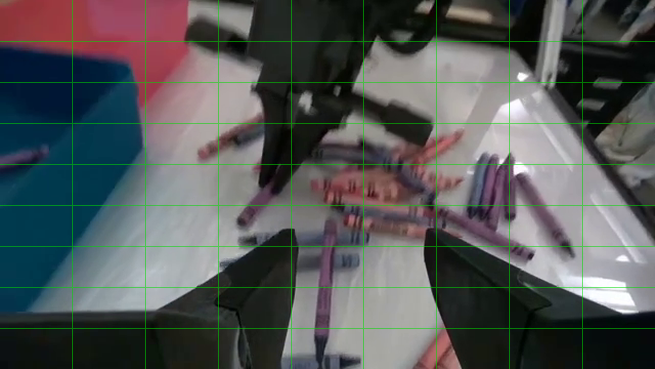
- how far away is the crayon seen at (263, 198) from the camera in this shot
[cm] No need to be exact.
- 27 cm.
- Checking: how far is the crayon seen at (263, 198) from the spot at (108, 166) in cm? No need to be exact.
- 11 cm.
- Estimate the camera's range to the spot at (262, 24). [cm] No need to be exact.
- 20 cm.
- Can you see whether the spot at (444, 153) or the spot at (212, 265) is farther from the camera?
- The spot at (444, 153).
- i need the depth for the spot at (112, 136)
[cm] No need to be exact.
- 24 cm.
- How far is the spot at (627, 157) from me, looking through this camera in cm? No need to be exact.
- 220 cm.
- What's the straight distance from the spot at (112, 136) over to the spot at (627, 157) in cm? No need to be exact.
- 292 cm.
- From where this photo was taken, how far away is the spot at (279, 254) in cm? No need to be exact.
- 9 cm.
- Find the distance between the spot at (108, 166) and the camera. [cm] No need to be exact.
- 24 cm.
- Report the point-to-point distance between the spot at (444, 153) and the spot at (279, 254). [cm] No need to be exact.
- 30 cm.
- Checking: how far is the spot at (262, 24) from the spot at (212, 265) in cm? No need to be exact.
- 16 cm.
